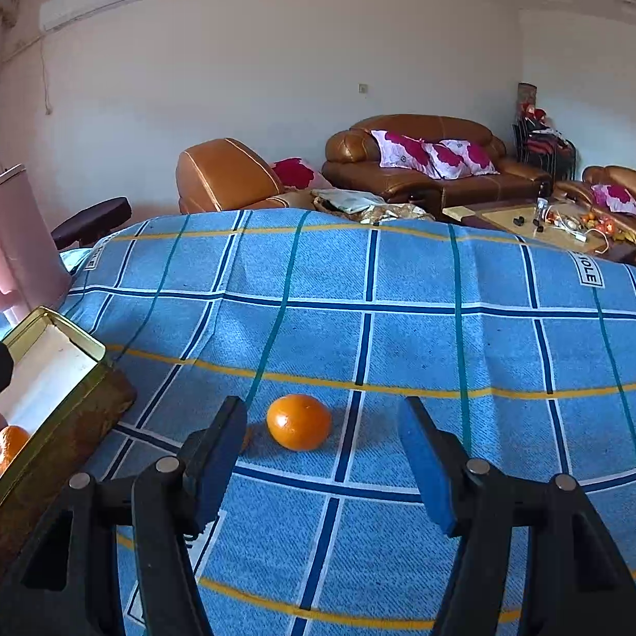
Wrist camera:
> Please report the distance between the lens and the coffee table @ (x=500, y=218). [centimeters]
131.1
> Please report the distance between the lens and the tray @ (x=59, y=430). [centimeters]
15.6
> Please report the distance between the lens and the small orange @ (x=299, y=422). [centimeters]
17.8
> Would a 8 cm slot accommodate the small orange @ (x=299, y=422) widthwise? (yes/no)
yes
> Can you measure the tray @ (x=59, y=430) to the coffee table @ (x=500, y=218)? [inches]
65.8
